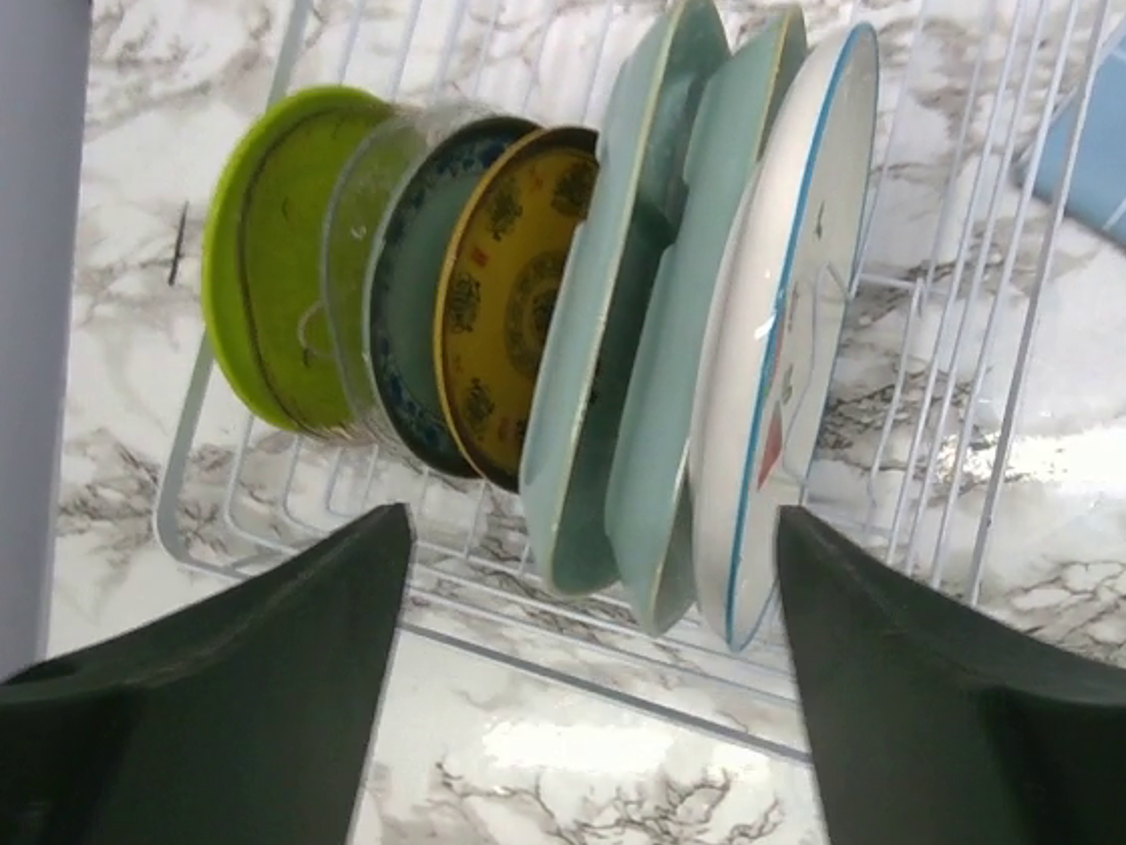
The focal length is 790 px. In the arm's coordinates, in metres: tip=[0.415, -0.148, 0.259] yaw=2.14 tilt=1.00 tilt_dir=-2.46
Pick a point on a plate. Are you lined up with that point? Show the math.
Plate: pixel (505, 262)
Where the gripper would land if lowered straight down: (652, 523)
Offset right in the picture ≈ -0.064 m
Offset up in the picture ≈ 0.100 m
Picture right, in the arm's axes = (cos(yaw), sin(yaw)) = (cos(2.14), sin(2.14)) = (-0.539, 0.842)
Picture up, in the arm's axes = (-sin(yaw), cos(yaw)) = (-0.842, -0.539)
Move = offset right · picture right + offset up · picture up = -0.064 · (-0.539, 0.842) + 0.100 · (-0.842, -0.539) = (-0.050, -0.108) m
New position = tip + move = (0.415, -0.148) + (-0.050, -0.108) = (0.365, -0.256) m
Distance to move = √((-0.050)² + (-0.108)²) = 0.119 m
Lined up (within 0.02 m)? 0.119 ≥ 0.02, so no
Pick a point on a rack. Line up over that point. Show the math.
Rack: pixel (501, 15)
Where the gripper would land if lowered straight down: (652, 523)
Offset right in the picture ≈ -0.102 m
Offset up in the picture ≈ 0.274 m
Picture right, in the arm's axes = (cos(yaw), sin(yaw)) = (cos(2.14), sin(2.14)) = (-0.539, 0.842)
Picture up, in the arm's axes = (-sin(yaw), cos(yaw)) = (-0.842, -0.539)
Move = offset right · picture right + offset up · picture up = -0.102 · (-0.539, 0.842) + 0.274 · (-0.842, -0.539) = (-0.176, -0.234) m
New position = tip + move = (0.415, -0.148) + (-0.176, -0.234) = (0.239, -0.382) m
Distance to move = √((-0.176)² + (-0.234)²) = 0.293 m
Lined up before the move (within 0.02 m)? 0.293 ≥ 0.02, so no
